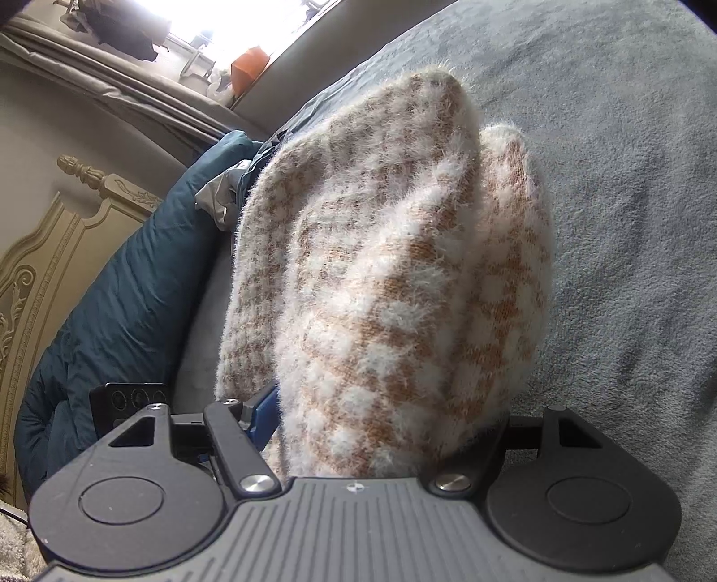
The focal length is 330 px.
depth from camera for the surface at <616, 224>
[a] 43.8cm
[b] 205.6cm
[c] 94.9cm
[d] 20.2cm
[d]
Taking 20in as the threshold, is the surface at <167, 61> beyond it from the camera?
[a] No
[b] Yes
[b]
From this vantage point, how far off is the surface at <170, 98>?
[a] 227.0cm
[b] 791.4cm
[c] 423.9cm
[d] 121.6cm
[d]
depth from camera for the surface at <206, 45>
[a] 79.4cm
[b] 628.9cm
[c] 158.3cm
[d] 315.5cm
[c]
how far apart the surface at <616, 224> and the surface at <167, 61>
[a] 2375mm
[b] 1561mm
[a]
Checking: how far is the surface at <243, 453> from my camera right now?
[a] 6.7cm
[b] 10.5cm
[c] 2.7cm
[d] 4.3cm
[a]
